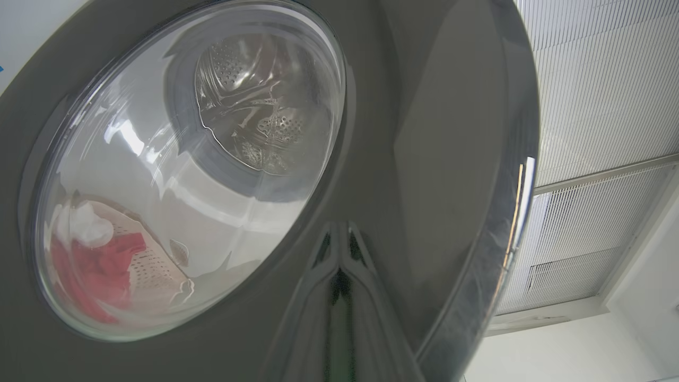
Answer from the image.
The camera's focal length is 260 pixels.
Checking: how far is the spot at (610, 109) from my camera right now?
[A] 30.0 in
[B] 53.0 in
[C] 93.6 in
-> [B]
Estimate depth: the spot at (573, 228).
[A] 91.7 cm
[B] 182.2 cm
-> [B]
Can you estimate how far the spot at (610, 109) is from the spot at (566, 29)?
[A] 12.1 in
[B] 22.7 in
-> [B]
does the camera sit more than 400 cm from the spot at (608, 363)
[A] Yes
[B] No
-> [B]
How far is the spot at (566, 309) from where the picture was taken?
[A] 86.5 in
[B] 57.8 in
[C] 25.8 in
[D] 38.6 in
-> [A]
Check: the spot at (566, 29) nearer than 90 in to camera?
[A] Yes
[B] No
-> [A]
